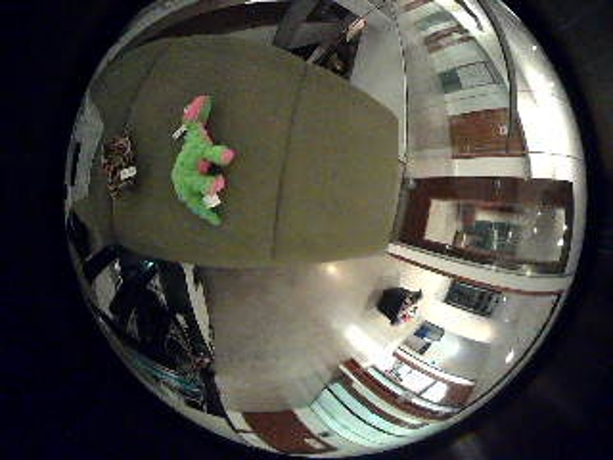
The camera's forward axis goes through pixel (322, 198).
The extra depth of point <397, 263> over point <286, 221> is 46.1 in.
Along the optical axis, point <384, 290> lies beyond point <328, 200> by 40.2 in.
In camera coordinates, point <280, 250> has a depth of 16.3 in.
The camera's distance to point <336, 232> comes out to 20.3 in.
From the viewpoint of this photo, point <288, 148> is 15.9 in away.
